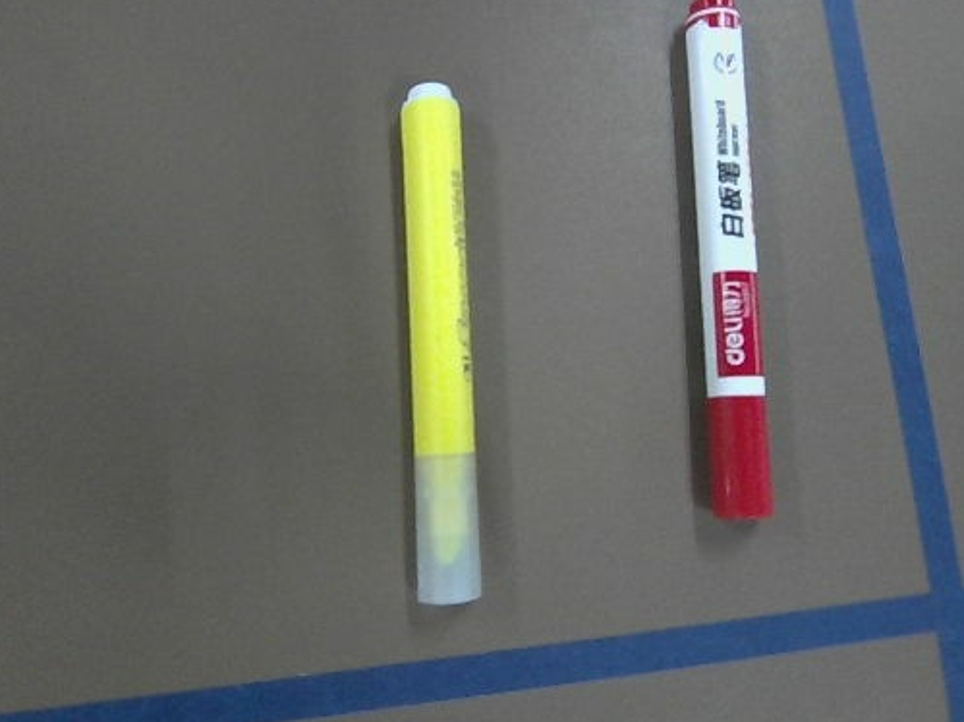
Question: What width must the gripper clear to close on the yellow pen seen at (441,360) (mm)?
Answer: 15 mm

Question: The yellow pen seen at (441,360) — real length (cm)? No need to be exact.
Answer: 13 cm

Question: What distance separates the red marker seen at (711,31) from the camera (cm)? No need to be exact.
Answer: 25 cm

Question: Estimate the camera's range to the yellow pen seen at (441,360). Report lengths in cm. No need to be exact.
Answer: 22 cm

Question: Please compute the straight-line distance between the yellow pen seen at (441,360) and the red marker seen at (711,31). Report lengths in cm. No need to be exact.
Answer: 12 cm

